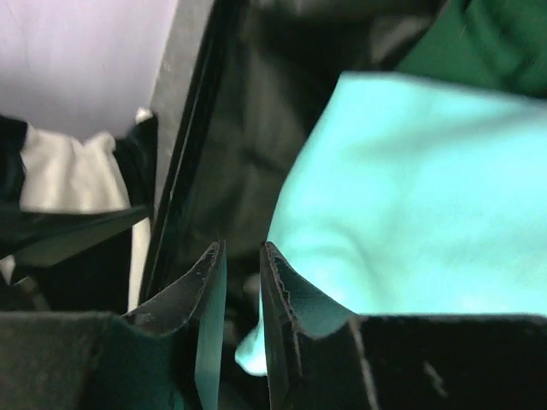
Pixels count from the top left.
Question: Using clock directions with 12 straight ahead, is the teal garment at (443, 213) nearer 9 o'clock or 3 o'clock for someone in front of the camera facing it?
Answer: 9 o'clock

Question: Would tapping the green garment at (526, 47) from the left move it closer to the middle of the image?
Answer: no

